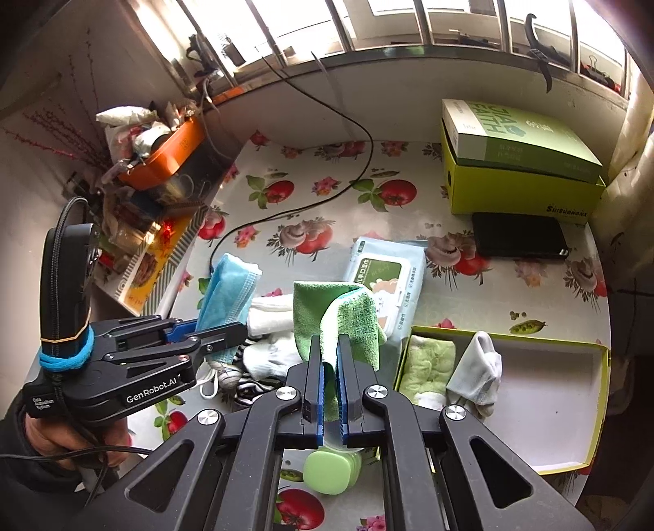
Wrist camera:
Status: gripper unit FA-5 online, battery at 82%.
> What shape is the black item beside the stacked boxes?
It is a flat rectangle.
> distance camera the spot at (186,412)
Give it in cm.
33.3 centimetres
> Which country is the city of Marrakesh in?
Morocco
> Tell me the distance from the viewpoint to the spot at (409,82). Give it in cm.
32.5 centimetres
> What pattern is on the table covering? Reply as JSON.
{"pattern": "fruit and flowers"}
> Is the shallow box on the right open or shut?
It is open.
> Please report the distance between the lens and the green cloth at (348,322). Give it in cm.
13.1 centimetres
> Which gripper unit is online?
The gripper unit online is FA-5.
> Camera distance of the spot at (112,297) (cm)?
61.3 centimetres
